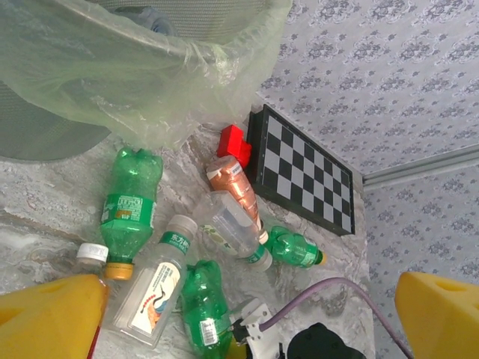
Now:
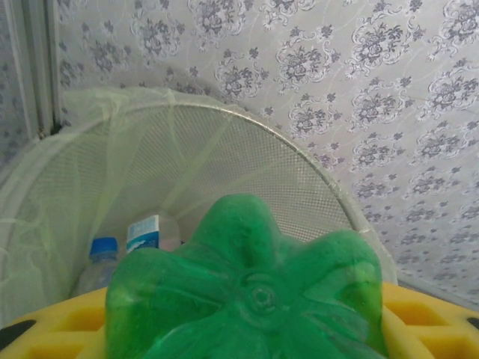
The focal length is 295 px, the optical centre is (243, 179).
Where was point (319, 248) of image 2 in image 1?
moved
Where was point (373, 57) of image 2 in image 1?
out of view
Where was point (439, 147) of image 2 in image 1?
out of view
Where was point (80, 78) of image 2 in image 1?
out of view
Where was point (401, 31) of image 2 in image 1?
out of view
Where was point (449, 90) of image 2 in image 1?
out of view
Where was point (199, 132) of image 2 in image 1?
out of view
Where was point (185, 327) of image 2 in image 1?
moved
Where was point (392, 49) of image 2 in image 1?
out of view
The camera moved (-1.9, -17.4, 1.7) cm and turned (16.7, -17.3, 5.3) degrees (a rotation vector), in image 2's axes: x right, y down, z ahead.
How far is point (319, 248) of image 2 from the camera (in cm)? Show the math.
Same point in image 1: it moved, so can't triangulate
Estimated depth ≈ 6.5 cm
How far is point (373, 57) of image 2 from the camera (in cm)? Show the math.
Same point in image 1: out of view, so can't triangulate
Estimated depth ≈ 33.6 cm
